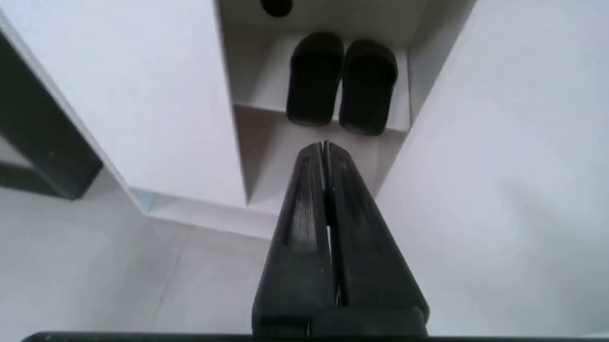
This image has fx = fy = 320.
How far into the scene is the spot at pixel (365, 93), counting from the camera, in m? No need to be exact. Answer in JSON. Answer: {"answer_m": 0.54}
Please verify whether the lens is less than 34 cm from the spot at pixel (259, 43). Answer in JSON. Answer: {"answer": false}
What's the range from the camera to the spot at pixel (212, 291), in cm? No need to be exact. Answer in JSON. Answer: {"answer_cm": 77}
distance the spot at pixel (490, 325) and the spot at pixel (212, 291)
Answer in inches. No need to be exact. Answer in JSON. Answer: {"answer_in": 27}
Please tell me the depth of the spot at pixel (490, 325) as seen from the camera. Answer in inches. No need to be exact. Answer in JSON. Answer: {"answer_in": 30}
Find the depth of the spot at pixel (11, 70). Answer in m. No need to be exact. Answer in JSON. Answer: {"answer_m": 0.62}
